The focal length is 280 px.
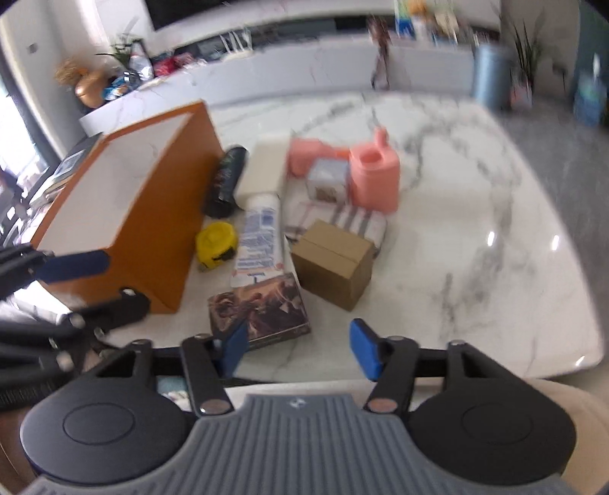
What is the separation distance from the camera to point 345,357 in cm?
21.7

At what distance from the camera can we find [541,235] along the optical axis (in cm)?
24.6

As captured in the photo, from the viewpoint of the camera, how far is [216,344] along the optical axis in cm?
9.4

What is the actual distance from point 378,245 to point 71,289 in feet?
1.102

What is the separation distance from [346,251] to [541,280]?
0.717ft

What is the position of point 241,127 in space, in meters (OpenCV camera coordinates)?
(-0.120, -0.250, 0.496)

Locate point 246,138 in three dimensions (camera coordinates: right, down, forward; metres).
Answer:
(-0.100, -0.211, 0.463)

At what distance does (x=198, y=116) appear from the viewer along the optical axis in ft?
1.080

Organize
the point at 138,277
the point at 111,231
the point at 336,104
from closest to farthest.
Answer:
the point at 138,277, the point at 111,231, the point at 336,104

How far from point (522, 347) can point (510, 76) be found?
65.96 inches

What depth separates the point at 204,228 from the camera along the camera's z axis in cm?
31.4

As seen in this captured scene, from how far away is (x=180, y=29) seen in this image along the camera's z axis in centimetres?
137.9

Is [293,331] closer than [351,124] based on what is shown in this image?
Yes

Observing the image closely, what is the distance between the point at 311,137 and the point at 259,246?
238mm

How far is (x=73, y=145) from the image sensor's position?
182.8 cm

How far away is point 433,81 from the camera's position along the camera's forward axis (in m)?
1.332

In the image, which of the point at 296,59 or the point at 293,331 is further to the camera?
the point at 296,59

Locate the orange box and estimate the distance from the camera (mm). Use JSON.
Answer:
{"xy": [152, 213], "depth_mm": 240}
